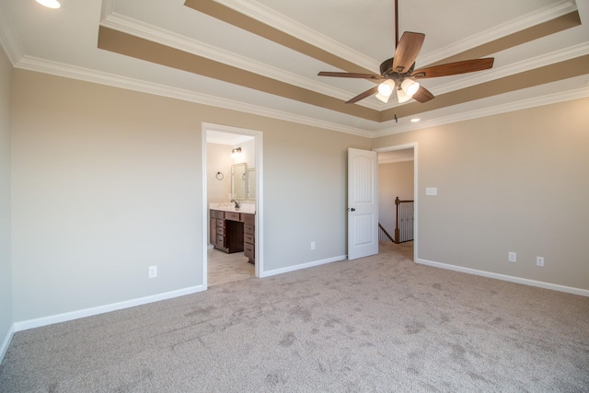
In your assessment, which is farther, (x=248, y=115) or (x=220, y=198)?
(x=220, y=198)

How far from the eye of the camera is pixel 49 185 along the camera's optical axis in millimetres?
2453

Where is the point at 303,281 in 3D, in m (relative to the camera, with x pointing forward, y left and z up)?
(3.64, -0.12, -1.16)

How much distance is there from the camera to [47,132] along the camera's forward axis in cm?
245

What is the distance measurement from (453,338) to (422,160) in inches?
122

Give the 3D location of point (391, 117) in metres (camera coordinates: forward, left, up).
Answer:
(4.37, -1.59, 1.30)

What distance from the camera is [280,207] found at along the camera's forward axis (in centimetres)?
404

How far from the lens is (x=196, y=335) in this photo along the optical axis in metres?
2.26

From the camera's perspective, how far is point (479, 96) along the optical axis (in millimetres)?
3389

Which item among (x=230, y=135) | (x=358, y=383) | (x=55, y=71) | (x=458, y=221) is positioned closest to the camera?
(x=358, y=383)

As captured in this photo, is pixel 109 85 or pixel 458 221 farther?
pixel 458 221

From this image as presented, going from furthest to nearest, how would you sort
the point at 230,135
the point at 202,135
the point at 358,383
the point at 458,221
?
the point at 230,135, the point at 458,221, the point at 202,135, the point at 358,383

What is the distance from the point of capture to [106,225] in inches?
107

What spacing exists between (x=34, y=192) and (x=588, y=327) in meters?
5.07

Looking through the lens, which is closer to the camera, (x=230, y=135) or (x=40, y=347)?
(x=40, y=347)

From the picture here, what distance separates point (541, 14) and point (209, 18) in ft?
9.24

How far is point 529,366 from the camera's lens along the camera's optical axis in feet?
6.01

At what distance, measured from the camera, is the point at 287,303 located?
290cm

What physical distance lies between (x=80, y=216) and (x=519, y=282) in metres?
5.25

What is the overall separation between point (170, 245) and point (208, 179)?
10.7 ft

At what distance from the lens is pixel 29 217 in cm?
238

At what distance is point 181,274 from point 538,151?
4.74 m

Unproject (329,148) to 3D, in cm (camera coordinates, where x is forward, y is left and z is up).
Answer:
(467, -62, 84)
